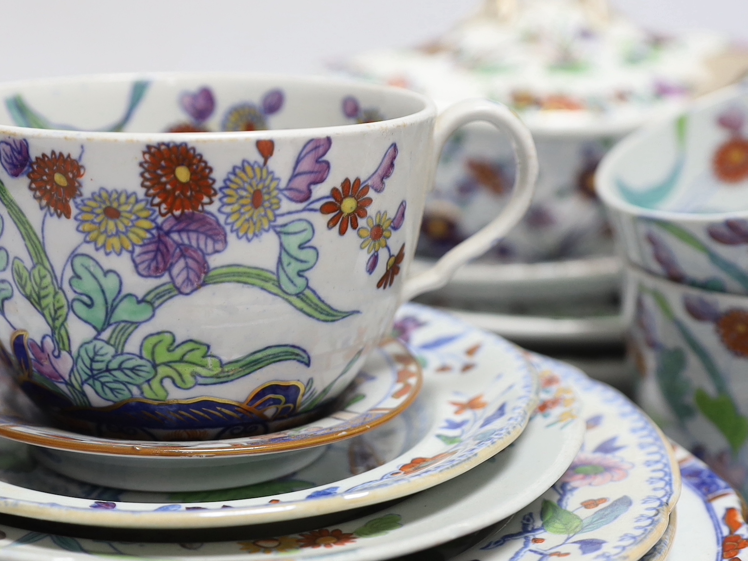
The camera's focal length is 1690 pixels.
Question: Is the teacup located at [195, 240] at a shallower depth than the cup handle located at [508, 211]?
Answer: Yes

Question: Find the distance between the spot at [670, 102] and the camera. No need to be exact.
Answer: 0.52 metres

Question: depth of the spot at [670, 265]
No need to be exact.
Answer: 0.44 metres

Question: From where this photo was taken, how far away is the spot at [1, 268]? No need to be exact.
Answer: 0.35 metres

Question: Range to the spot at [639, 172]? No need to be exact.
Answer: 0.52 metres

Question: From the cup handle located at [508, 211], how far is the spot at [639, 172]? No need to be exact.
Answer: 0.15 metres

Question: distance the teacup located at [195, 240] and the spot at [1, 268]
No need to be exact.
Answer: 0.05 metres

